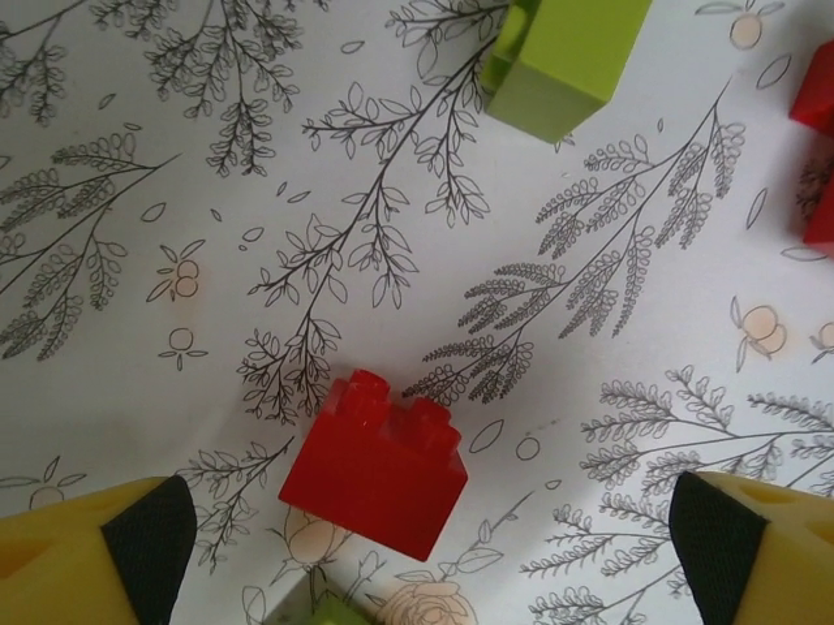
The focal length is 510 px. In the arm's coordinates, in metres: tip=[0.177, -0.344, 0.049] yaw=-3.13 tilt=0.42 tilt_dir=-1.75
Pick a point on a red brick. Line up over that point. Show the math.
Red brick: pixel (378, 462)
Where the gripper would land: (428, 488)
Error right in the image ≈ -0.009 m
Error up in the image ≈ 0.005 m
Image right, in the arm's axes = (cos(yaw), sin(yaw)) = (cos(-3.13), sin(-3.13)) = (-1.000, -0.012)
Image up, in the arm's axes = (-sin(yaw), cos(yaw)) = (0.012, -1.000)
Move = error right × image right + error up × image up = -0.009 × (-1.000, -0.012) + 0.005 × (0.012, -1.000) = (0.009, -0.005) m
New position = tip + move = (0.177, -0.344) + (0.009, -0.005) = (0.186, -0.349) m
Length of the move = √(0.009² + (-0.005)²) = 0.010 m
Lined up already (within 0.02 m)? 0.010 < 0.02, so yes
